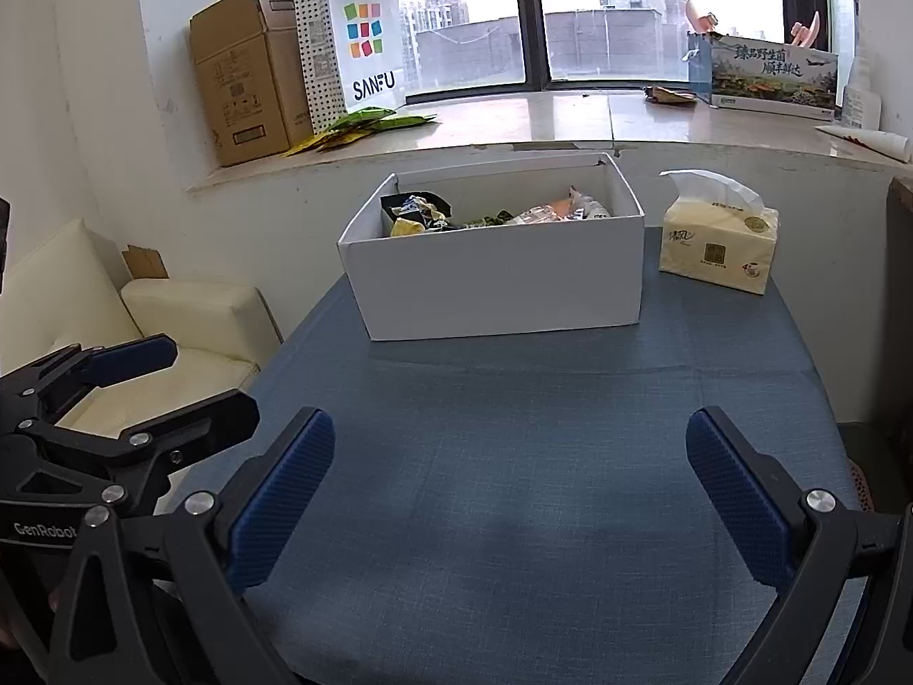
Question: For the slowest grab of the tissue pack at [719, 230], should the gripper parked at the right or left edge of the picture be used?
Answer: left

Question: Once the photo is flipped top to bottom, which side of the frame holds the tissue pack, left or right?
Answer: right

